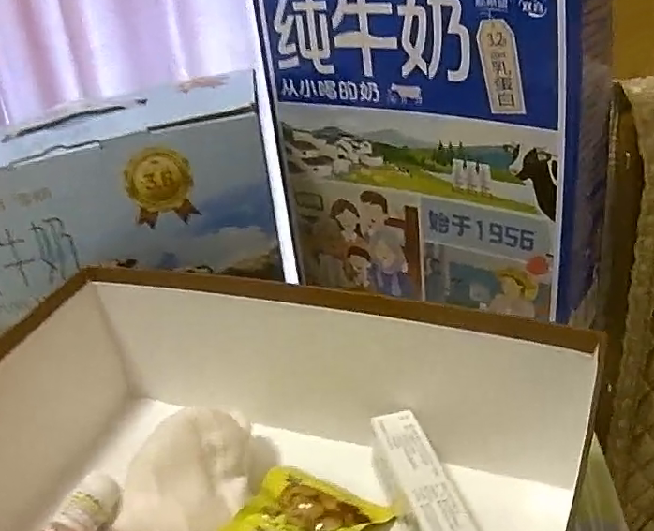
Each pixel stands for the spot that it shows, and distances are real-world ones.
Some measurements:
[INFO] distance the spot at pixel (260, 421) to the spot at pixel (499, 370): 7.2 in
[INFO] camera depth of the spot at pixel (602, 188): 18.7 in
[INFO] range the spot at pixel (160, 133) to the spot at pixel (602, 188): 12.0 in
